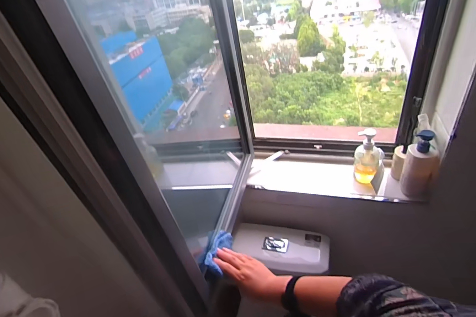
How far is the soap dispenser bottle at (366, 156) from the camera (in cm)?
84.6
